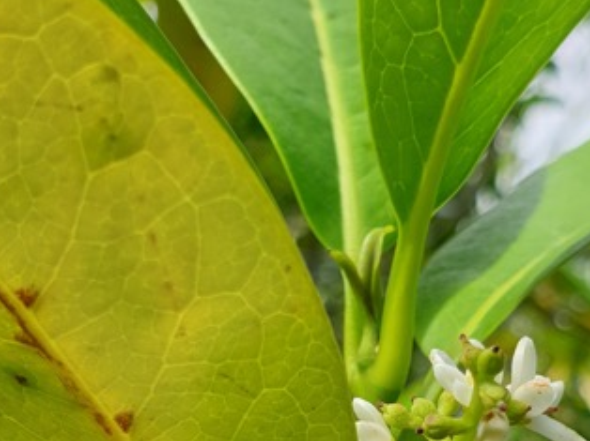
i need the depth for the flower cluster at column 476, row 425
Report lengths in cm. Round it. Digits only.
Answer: 16
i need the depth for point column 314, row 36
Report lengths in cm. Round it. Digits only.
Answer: 21
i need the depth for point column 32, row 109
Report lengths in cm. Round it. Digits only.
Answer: 13
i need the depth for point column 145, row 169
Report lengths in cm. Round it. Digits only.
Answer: 13
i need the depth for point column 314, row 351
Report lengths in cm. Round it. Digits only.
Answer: 14
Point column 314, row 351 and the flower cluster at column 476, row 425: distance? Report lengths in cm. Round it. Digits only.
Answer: 2
